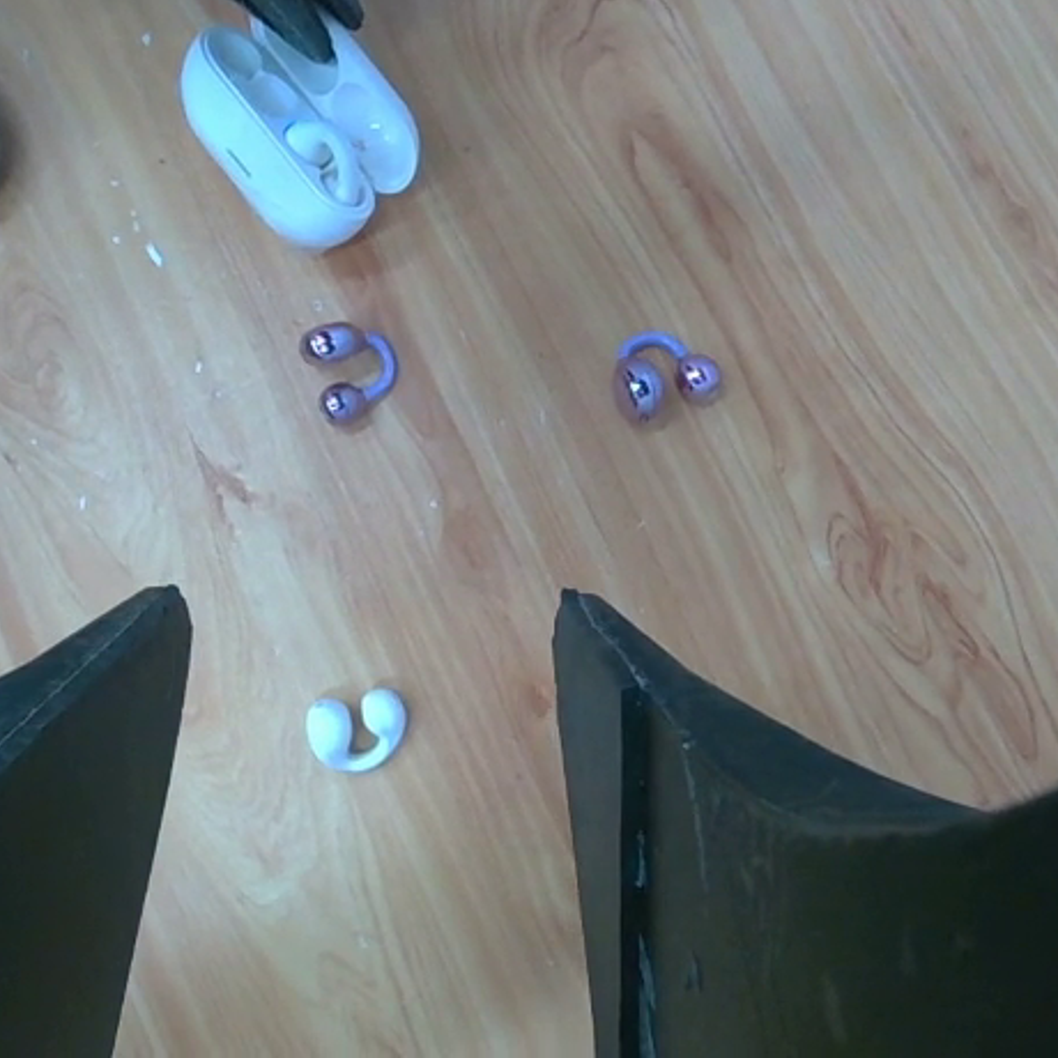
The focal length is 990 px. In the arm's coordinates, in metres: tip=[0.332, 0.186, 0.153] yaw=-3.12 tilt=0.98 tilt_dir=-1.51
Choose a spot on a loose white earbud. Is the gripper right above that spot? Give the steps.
Loose white earbud: at (355, 730)
Where the gripper would land: (410, 611)
Offset right in the image ≈ -0.017 m
Offset up in the image ≈ -0.034 m
Image right, in the arm's axes = (cos(yaw), sin(yaw)) = (cos(-3.12), sin(-3.12)) = (-1.000, -0.022)
Image up, in the arm's axes = (-sin(yaw), cos(yaw)) = (0.022, -1.000)
Move = offset right × image right + offset up × image up = -0.017 × (-1.000, -0.022) + (-0.034) × (0.022, -1.000) = (0.016, 0.034) m
New position = tip + move = (0.332, 0.186) + (0.016, 0.034) = (0.348, 0.220) m
Length of the move = √(0.016² + 0.034²) = 0.038 m
Lined up (within 0.02 m)? 0.038 ≥ 0.02, so no
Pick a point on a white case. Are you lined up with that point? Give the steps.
White case: at (304, 106)
Where the gripper would land: (410, 611)
Offset right in the image ≈ -0.028 m
Offset up in the image ≈ 0.141 m
Image right, in the arm's axes = (cos(yaw), sin(yaw)) = (cos(-3.12), sin(-3.12)) = (-1.000, -0.022)
Image up, in the arm's axes = (-sin(yaw), cos(yaw)) = (0.022, -1.000)
Move = offset right × image right + offset up × image up = -0.028 × (-1.000, -0.022) + 0.141 × (0.022, -1.000) = (0.031, -0.140) m
New position = tip + move = (0.332, 0.186) + (0.031, -0.140) = (0.363, 0.046) m
Length of the move = √(0.031² + (-0.140)²) = 0.143 m
Lined up (within 0.02 m)? 0.143 ≥ 0.02, so no
